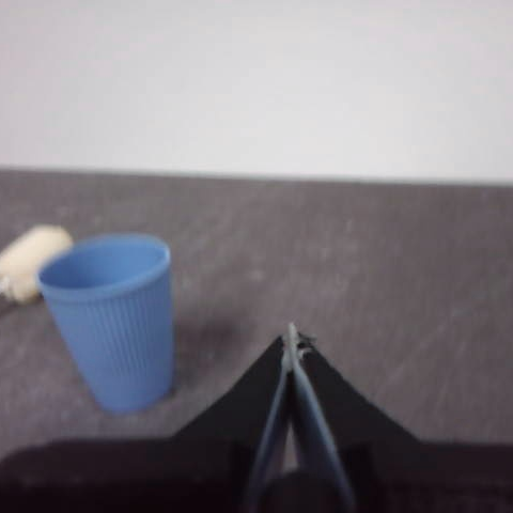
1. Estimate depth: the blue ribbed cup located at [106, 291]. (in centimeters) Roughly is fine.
approx. 28 cm
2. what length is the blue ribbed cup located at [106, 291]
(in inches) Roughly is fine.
approx. 5 in
